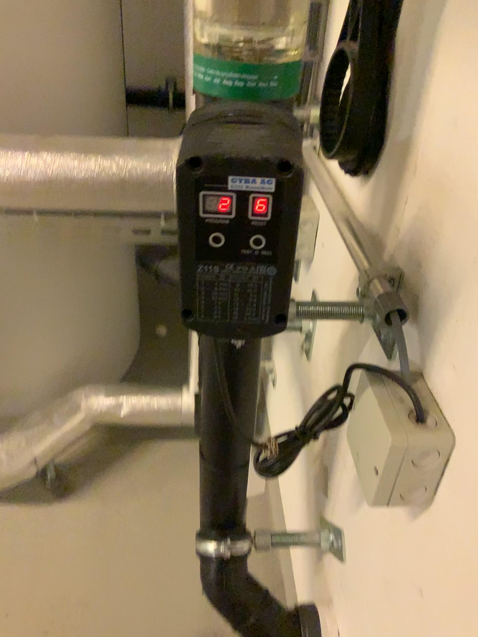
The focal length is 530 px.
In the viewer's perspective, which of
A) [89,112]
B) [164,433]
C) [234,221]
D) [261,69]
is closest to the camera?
[234,221]

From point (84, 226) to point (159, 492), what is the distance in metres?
0.65

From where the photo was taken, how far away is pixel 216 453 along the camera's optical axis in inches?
24.8

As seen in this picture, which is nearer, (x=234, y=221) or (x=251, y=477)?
(x=234, y=221)

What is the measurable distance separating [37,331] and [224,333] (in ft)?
3.18

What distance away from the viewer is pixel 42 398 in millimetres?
1325

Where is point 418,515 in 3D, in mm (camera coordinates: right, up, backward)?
(144, -163, -425)

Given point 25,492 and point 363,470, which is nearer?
point 363,470

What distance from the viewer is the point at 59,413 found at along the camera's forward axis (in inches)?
48.4

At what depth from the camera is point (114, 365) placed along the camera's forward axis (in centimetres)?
156

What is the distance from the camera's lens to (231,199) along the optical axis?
0.30 m

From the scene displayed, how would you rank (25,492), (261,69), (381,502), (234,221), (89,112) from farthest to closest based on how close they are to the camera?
1. (25,492)
2. (89,112)
3. (381,502)
4. (261,69)
5. (234,221)

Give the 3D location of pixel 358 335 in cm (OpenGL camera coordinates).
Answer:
(13, -3, -59)

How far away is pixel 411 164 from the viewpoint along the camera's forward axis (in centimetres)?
46

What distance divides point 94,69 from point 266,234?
102 centimetres

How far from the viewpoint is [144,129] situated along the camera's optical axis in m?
1.74

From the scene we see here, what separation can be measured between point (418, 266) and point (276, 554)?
0.83 m

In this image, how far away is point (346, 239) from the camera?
0.63 m

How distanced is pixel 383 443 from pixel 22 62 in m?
0.96

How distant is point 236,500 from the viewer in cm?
63

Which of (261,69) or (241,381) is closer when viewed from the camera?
(261,69)

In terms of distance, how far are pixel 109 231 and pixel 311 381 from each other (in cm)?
70

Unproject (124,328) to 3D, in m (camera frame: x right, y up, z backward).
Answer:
(-0.34, -0.05, -1.60)
